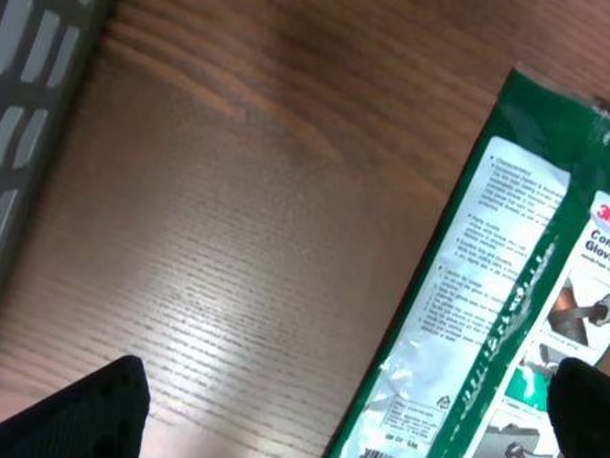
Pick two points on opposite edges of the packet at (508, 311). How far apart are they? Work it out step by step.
Actual size ≈ 12.5 cm
Edges: (418, 266), (599, 357)
Size in the image = √((599 − 418)² + (357 − 266)²) = 203 px
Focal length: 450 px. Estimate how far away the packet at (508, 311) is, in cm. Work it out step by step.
Distance from the camera = focal length × actual size ÷ size in the image = 450 × 12.5 ÷ 203 = 27.7 cm
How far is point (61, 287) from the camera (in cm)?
24.5
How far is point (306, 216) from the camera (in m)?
0.254
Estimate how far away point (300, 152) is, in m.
0.248
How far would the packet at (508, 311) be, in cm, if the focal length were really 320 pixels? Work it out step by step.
Distance from the camera = focal length × actual size ÷ size in the image = 320 × 12.5 ÷ 203 = 19.7 cm
